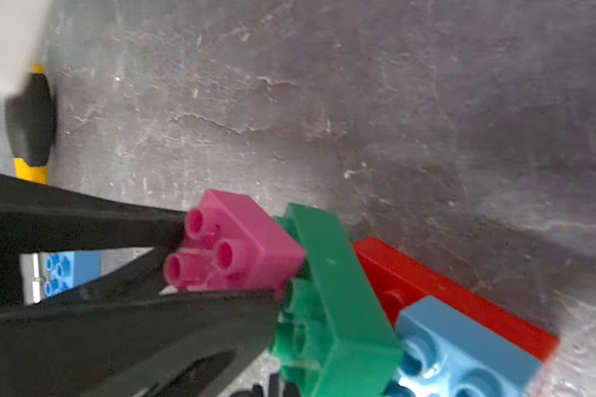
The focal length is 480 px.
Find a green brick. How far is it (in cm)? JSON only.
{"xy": [335, 346], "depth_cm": 11.7}
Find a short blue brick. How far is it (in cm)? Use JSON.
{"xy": [460, 391], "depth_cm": 11.9}
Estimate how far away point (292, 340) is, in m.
0.135
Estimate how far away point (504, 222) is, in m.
0.146
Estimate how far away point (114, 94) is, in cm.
30.0
